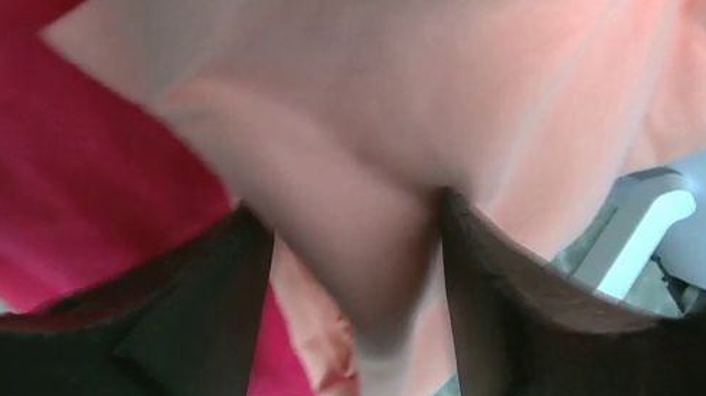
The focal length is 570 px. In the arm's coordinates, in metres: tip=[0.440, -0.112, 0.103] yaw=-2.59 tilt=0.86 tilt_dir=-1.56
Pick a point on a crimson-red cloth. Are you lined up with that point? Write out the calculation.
Crimson-red cloth: at (5, 138)
Going straight down, the gripper lands at: (355, 205)
Offset right in the image ~ -0.076 m
Offset up in the image ~ 0.026 m
Image right, in the arm's axes = (cos(yaw), sin(yaw)) = (cos(-2.59), sin(-2.59)) = (-0.852, -0.524)
Image up, in the arm's axes = (-sin(yaw), cos(yaw)) = (0.524, -0.852)
Move = offset right * image right + offset up * image up = -0.076 * (-0.852, -0.524) + 0.026 * (0.524, -0.852) = (0.078, 0.018) m
Goal = tip + move = (0.440, -0.112) + (0.078, 0.018) = (0.518, -0.094) m
Length of the move = sqrt(0.078**2 + 0.018**2) = 0.080 m
Lined up (within 0.02 m)? 0.080 >= 0.02, so no
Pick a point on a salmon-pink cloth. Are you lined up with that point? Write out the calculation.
Salmon-pink cloth: at (509, 9)
Going straight down, the gripper lands at: (355, 205)
Offset right in the image ~ 0.030 m
Offset up in the image ~ 0.050 m
Image right, in the arm's axes = (cos(yaw), sin(yaw)) = (cos(-2.59), sin(-2.59)) = (-0.852, -0.524)
Image up, in the arm's axes = (-sin(yaw), cos(yaw)) = (0.524, -0.852)
Move = offset right * image right + offset up * image up = 0.030 * (-0.852, -0.524) + 0.050 * (0.524, -0.852) = (0.001, -0.058) m
Goal = tip + move = (0.440, -0.112) + (0.001, -0.058) = (0.441, -0.170) m
Length of the move = sqrt(0.001**2 + (-0.058)**2) = 0.058 m
Lined up (within 0.02 m)? 0.058 >= 0.02, so no
